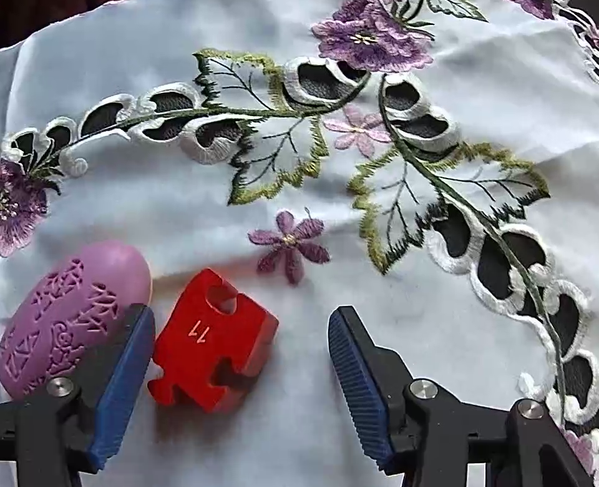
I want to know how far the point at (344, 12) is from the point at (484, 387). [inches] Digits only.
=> 7.8
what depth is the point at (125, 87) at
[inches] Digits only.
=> 6.8
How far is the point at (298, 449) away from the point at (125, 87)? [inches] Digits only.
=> 7.3
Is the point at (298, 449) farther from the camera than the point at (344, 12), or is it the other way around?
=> point at (344, 12)
